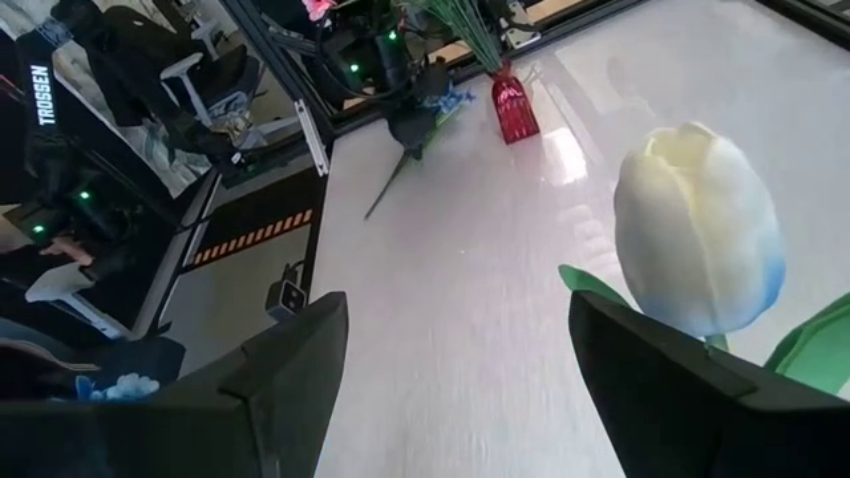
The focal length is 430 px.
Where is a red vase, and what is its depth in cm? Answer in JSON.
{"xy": [518, 121], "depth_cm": 61.9}
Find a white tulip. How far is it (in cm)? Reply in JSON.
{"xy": [700, 252], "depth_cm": 8.5}
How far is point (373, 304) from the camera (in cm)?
55.5
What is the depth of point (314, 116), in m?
0.854
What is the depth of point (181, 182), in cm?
289.9
